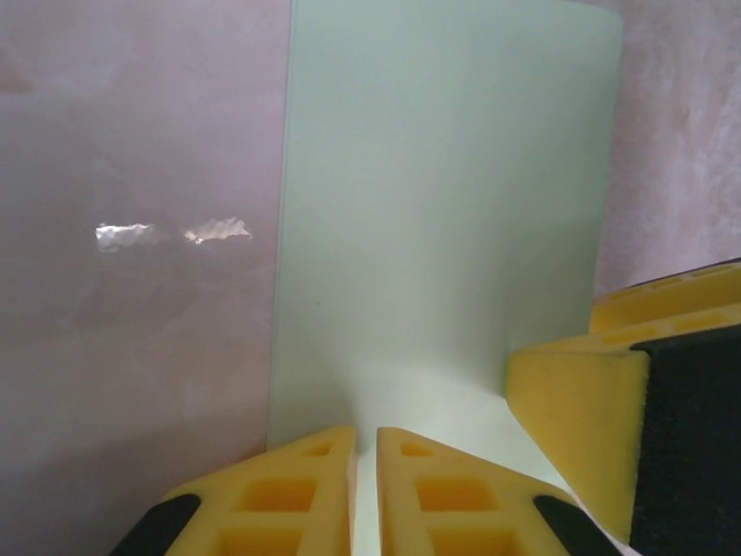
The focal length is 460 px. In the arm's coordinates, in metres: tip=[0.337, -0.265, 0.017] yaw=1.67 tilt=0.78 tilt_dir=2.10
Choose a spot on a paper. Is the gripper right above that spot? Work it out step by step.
Paper: at (452, 122)
Where the gripper would land: (358, 443)
Gap right in the image ≈ 0.028 m
Gap up in the image ≈ 0.068 m
Image right, in the arm's axes = (cos(yaw), sin(yaw)) = (cos(1.67), sin(1.67)) = (-0.099, 0.995)
Image up, in the arm's axes = (-sin(yaw), cos(yaw)) = (-0.995, -0.099)
Move = gap right * image right + gap up * image up = 0.028 * (-0.099, 0.995) + 0.068 * (-0.995, -0.099) = (-0.070, 0.021) m
New position = tip + move = (0.337, -0.265) + (-0.070, 0.021) = (0.267, -0.244) m
Length of the move = sqrt((-0.070)^2 + 0.021^2) = 0.073 m
Lined up (within 0.02 m)? 0.073 >= 0.02, so no
